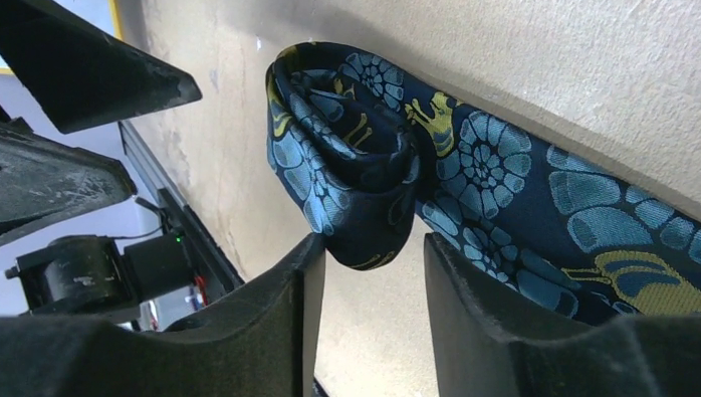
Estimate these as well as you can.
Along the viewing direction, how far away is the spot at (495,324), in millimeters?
About 70 millimeters.
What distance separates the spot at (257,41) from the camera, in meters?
Around 0.252 meters.
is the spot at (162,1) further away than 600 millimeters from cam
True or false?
false
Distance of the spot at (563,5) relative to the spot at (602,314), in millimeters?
Estimated: 83 millimeters.
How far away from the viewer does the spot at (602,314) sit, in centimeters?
Depth: 11.5 centimeters.
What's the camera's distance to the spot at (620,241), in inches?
I'd say 4.0 inches.
